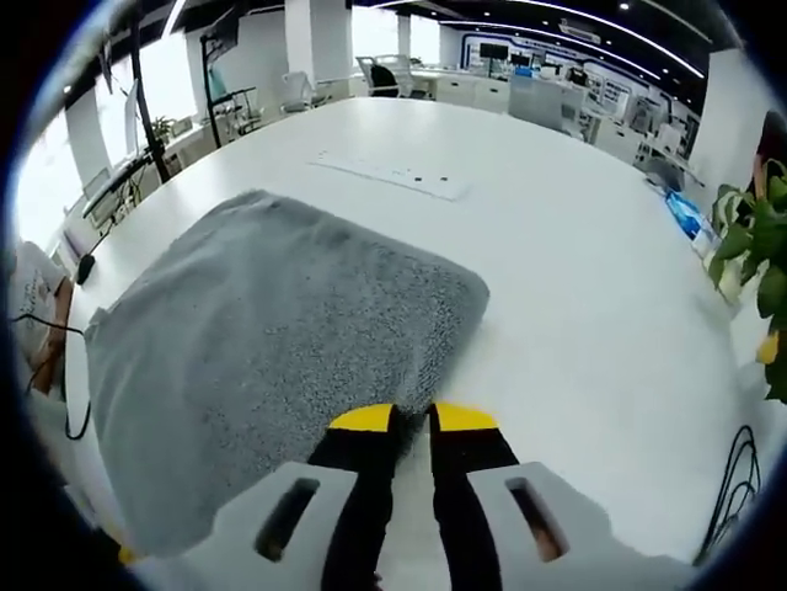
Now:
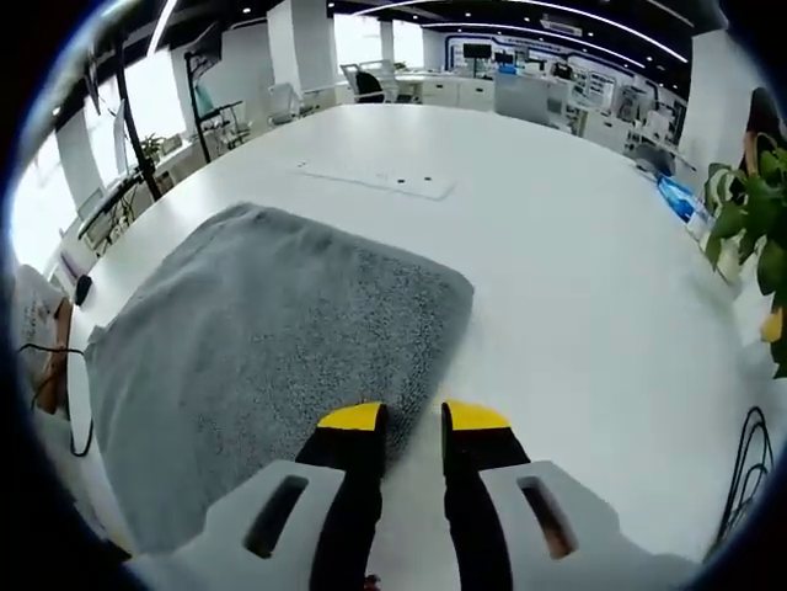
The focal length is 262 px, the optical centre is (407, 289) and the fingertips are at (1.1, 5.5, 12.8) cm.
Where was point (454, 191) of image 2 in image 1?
[469, 193]
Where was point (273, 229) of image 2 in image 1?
[288, 219]
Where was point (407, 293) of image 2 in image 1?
[426, 291]
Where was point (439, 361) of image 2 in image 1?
[453, 361]
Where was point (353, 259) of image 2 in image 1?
[371, 255]
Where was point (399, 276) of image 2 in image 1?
[418, 274]
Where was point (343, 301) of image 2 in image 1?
[359, 296]
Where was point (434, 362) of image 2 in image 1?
[447, 358]
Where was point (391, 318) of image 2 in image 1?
[407, 315]
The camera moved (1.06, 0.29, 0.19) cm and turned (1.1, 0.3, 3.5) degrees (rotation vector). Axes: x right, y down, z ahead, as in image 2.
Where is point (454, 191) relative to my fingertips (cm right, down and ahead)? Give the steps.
Same point in image 1: (469, 193)
Lens distortion: small
With the camera's turn undone = (469, 193) rotated by (-1.1, -0.3, -3.5) degrees = (461, 195)
Parallax in x = 461 - 454 = 7 px, too small to triangulate
Depth ≈ 28.5 cm
Right of the camera ≈ 5.4 cm
Down from the camera ≈ -11.3 cm
Offset = (right, down, depth) - fingertips = (5.4, -11.3, 28.5) - (1.1, 5.5, 12.8) = (4.3, -16.8, 15.7) cm
Between the fingers? no
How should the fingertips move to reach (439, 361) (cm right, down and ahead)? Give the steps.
Same point in image 1: (453, 361)
Lens distortion: too large to triangulate
Depth ≈ 14.4 cm
Right of the camera = (x - centre x) × depth / focal length = (439 - 407) × 14.4 / 262 = 1.8 cm
Down from the camera = (y - centre y) × depth / focal length = (361 - 289) × 14.4 / 262 = 4.0 cm
Offset = (right, down, depth) - fingertips = (1.8, 4.0, 14.4) - (1.1, 5.5, 12.8) = (0.7, -1.5, 1.6) cm
Between the fingers? no
